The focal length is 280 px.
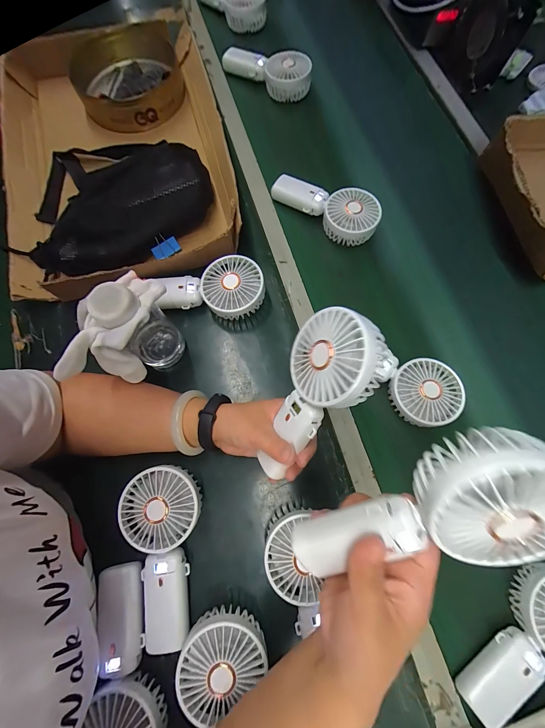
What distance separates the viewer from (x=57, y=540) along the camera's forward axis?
0.23 m

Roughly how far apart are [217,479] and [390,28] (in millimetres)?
1107

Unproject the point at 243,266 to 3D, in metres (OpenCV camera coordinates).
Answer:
(-0.042, -0.138, 0.393)

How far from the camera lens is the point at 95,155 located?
0.46 meters

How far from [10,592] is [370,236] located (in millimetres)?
567

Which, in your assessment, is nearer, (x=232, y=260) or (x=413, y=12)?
(x=232, y=260)

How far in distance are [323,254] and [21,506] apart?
0.51 metres

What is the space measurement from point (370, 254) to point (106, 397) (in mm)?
448

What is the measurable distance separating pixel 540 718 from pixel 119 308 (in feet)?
1.95

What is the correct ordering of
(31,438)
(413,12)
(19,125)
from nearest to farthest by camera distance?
(31,438)
(19,125)
(413,12)

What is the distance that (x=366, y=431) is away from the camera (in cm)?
40.0

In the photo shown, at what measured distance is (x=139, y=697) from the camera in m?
0.27

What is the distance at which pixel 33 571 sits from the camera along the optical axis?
203 millimetres

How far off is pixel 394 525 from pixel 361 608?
0.06 metres

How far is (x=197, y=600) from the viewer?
0.32m

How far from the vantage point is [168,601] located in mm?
310

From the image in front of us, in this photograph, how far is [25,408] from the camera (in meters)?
0.26

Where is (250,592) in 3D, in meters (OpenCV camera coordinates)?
(-0.026, 0.271, 0.331)

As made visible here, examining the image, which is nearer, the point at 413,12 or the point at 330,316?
the point at 330,316

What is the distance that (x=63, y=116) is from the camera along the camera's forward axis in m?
0.47

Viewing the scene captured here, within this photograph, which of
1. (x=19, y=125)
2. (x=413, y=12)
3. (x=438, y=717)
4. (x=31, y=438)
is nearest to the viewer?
(x=31, y=438)

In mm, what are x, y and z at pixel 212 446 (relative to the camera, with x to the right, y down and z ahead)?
(-70, 98, 329)

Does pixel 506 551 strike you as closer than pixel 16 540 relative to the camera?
Yes
